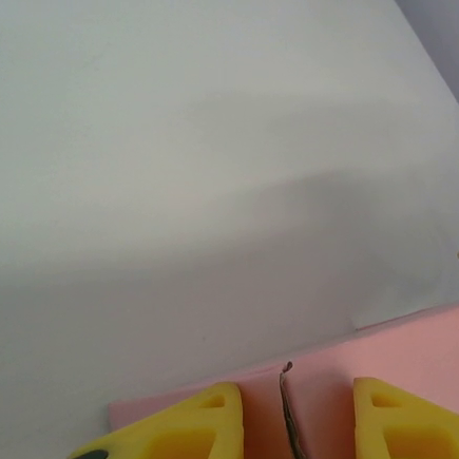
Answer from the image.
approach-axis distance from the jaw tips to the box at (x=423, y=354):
0.7 inches.
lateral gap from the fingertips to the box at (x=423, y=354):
1.4 inches to the right.
